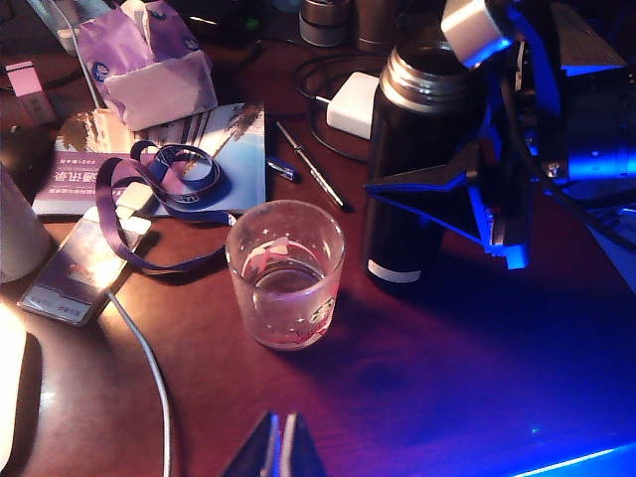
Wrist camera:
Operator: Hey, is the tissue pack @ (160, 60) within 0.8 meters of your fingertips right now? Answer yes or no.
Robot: yes
